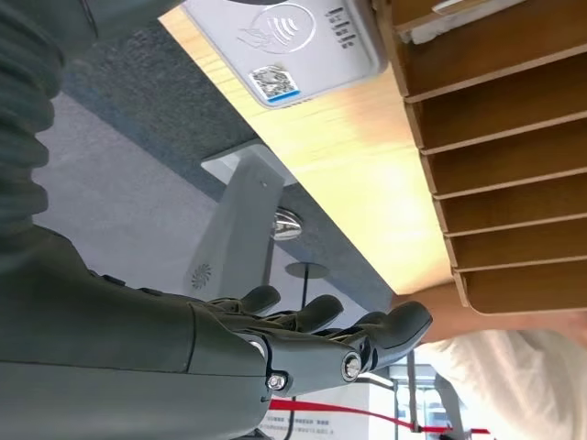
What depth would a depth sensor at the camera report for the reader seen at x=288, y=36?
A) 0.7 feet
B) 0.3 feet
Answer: A)
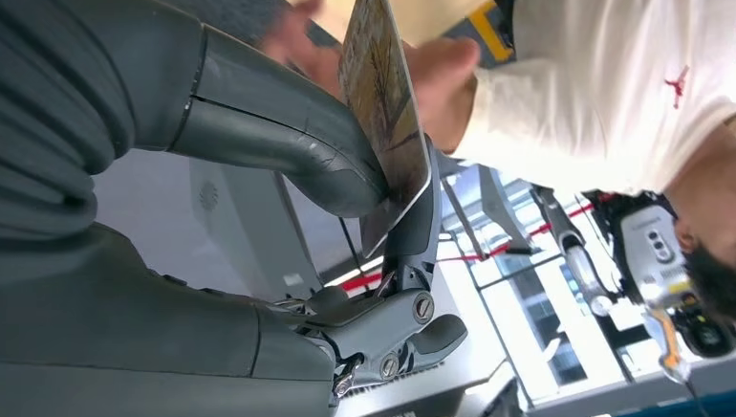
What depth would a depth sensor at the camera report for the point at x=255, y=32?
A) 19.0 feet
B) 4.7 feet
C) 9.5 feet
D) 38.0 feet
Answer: B)
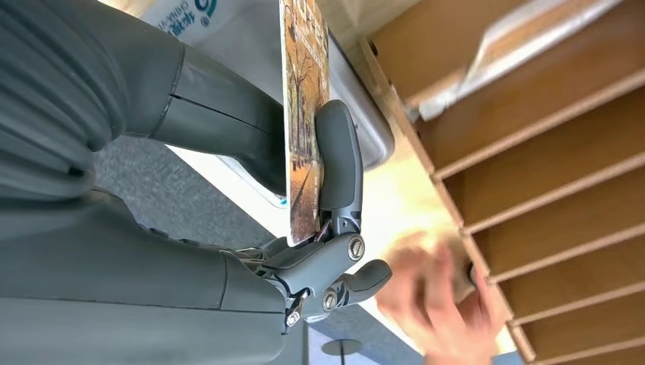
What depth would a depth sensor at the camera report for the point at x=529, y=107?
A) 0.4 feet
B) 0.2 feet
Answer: A)
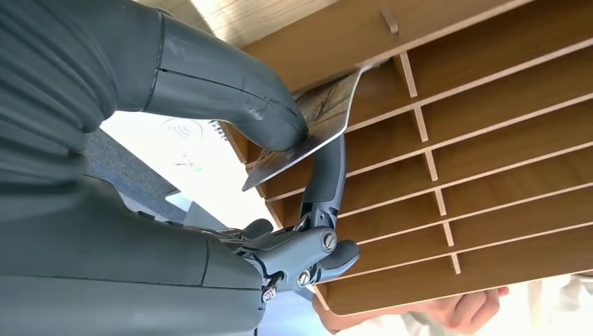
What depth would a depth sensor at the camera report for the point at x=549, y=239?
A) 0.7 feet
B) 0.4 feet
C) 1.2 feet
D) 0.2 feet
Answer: A)
